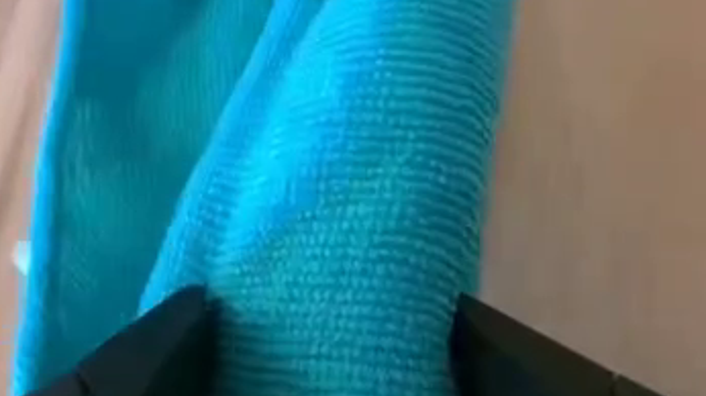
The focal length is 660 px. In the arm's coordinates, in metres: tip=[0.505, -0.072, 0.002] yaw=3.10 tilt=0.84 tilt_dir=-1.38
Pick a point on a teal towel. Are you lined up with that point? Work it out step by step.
Teal towel: at (349, 182)
Where the gripper would land if lowered vertically: (333, 324)
Offset right in the picture ≈ 0.006 m
Offset up in the picture ≈ 0.018 m
Picture right, in the arm's axes = (cos(yaw), sin(yaw)) = (cos(3.10), sin(3.10)) = (-0.999, 0.042)
Picture up, in the arm's axes = (-sin(yaw), cos(yaw)) = (-0.042, -0.999)
Move = offset right × picture right + offset up × picture up = 0.006 × (-0.999, 0.042) + 0.018 × (-0.042, -0.999) = (-0.007, -0.018) m
New position = tip + move = (0.505, -0.072) + (-0.007, -0.018) = (0.498, -0.090) m
Length of the move = √((-0.007)² + (-0.018)²) = 0.019 m
Lined up (within 0.02 m)? 0.019 < 0.02, so yes
